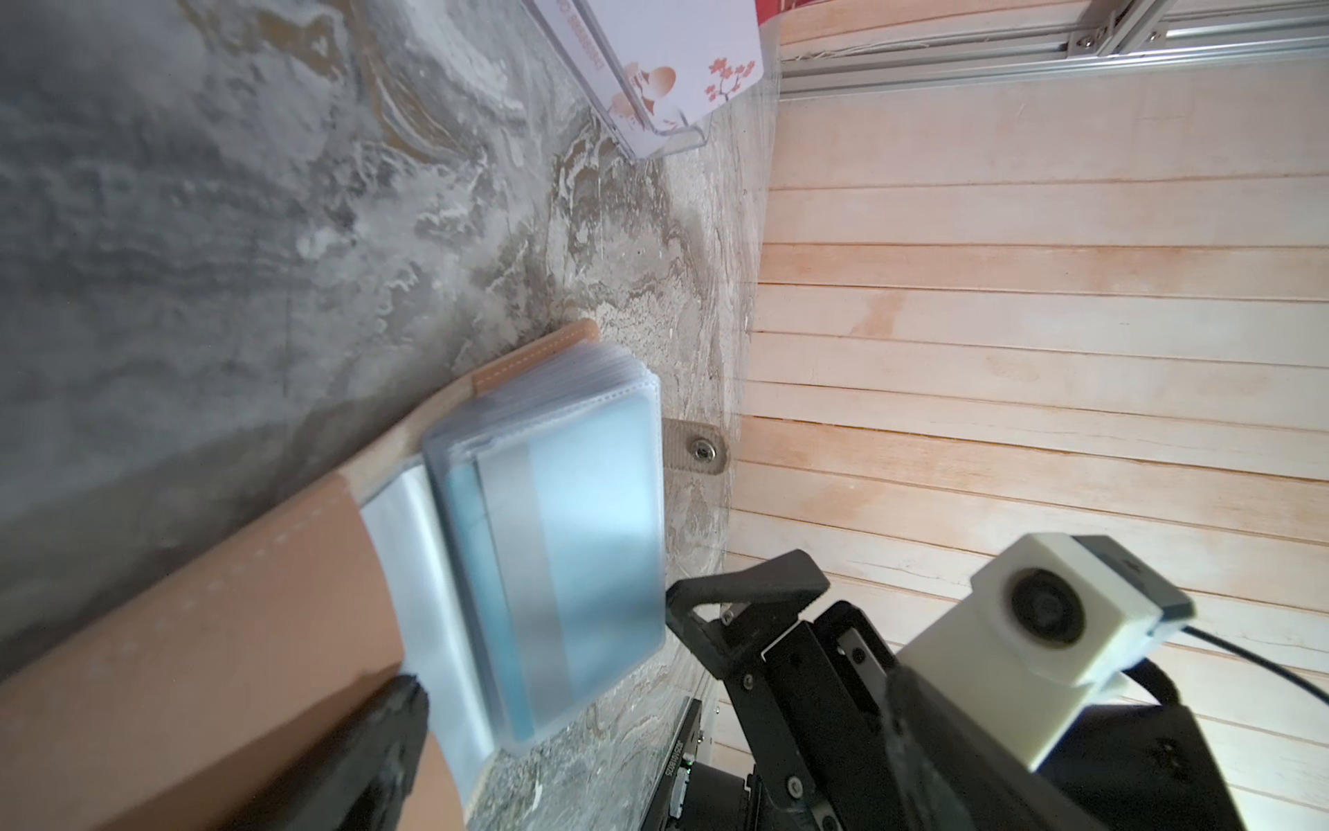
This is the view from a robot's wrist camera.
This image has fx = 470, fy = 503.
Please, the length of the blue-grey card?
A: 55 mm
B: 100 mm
B
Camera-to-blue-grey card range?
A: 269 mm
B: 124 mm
B
